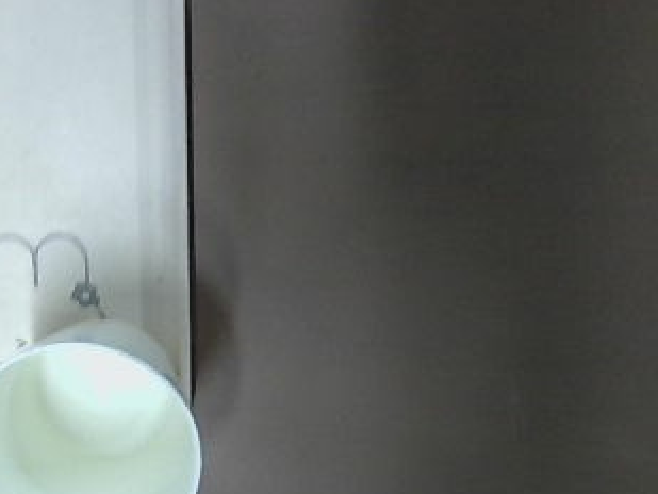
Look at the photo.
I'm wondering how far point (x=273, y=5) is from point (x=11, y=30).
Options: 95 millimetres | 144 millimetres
95 millimetres
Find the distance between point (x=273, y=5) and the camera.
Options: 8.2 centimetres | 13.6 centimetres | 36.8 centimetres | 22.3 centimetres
36.8 centimetres
